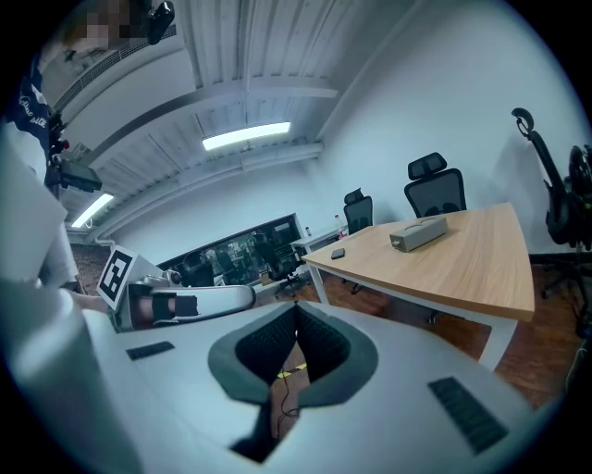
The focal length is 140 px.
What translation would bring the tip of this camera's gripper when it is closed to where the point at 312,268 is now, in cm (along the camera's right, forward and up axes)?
(13.9, 102.5, -22.3)

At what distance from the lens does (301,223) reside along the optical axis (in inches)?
126.43

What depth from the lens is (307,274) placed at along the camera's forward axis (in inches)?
114.64

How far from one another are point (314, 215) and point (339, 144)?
1.604 metres

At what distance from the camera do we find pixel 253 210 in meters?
2.983

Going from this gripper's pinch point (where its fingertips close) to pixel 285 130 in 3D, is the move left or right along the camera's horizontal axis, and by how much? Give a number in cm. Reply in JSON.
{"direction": "left", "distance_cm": 15.1}

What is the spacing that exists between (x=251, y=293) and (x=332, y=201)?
3171 millimetres

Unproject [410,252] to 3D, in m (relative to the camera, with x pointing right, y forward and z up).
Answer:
(0.439, 0.450, -0.068)

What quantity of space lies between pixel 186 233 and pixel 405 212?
4.061 metres

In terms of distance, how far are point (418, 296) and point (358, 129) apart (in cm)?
236.6

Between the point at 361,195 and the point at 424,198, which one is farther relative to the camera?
the point at 361,195

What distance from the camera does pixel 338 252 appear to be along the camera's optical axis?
83.7 centimetres

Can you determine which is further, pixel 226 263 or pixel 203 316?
pixel 226 263

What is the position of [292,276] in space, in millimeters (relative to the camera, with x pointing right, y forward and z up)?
(-66, 2594, -794)

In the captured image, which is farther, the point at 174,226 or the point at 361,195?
the point at 174,226

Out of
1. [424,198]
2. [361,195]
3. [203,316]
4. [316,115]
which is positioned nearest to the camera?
[203,316]

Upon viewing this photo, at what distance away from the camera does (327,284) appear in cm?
204.6

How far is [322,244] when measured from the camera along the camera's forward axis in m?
2.464

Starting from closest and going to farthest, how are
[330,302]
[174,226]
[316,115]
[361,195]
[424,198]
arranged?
[424,198] < [330,302] < [361,195] < [316,115] < [174,226]

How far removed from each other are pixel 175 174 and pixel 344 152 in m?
3.458

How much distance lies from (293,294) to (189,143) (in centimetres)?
314.8

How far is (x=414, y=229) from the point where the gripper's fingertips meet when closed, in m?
0.626

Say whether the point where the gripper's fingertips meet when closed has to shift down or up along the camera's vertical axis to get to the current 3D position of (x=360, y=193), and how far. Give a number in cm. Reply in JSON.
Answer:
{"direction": "up", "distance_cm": 61.9}

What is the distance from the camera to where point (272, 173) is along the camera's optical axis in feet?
10.060

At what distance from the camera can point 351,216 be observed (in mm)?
1972

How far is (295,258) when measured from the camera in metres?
3.017

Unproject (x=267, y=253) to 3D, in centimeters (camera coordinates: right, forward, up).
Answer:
(-45.3, 218.8, -29.6)
